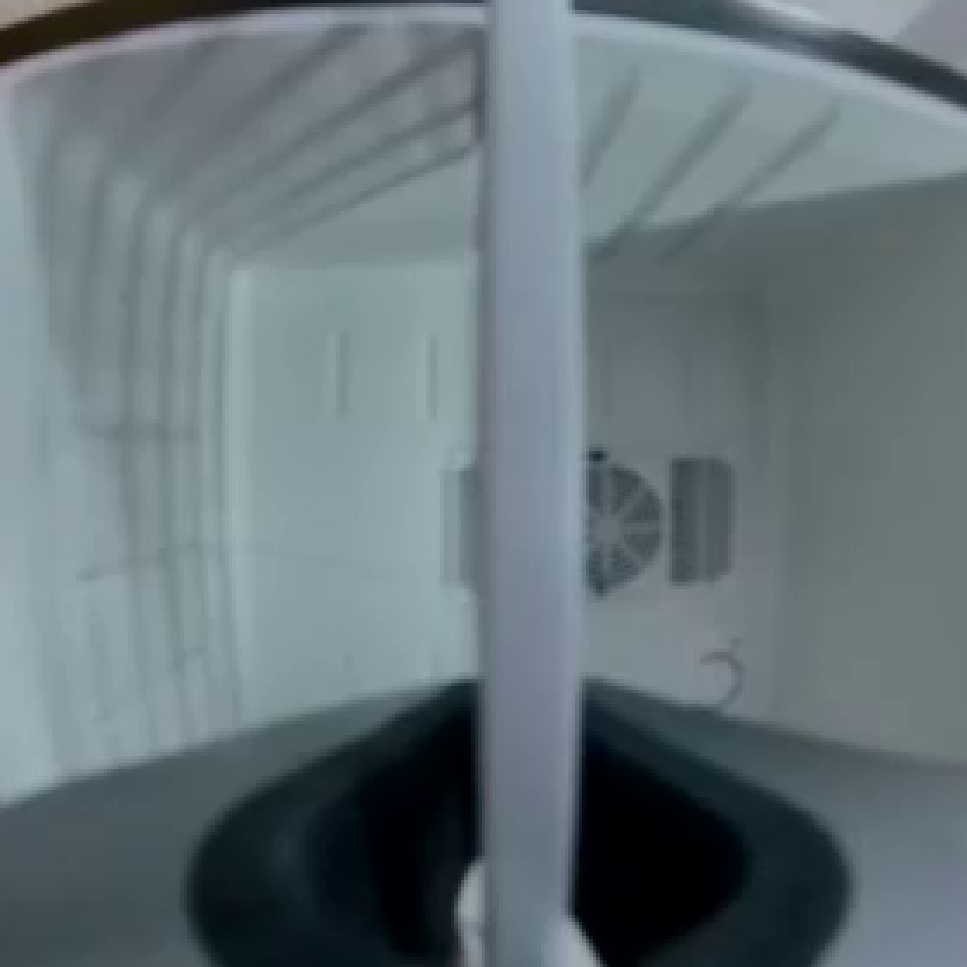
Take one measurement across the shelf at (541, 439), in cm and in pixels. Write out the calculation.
True size ≈ 1.5 cm
Edges: (481, 439), (585, 440)
Apparent size = √((585 − 481)² + (440 − 439)²) = 104 px
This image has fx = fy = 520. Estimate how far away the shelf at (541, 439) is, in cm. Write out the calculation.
Distance = focal length × true size ÷ apparent size = 520 × 1.5 ÷ 104 = 7.5 cm
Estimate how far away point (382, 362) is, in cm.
32.4
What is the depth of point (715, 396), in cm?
34.3
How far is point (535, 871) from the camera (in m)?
0.067
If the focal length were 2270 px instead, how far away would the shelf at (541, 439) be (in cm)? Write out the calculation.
Distance = focal length × true size ÷ apparent size = 2270 × 1.5 ÷ 104 = 32.7 cm
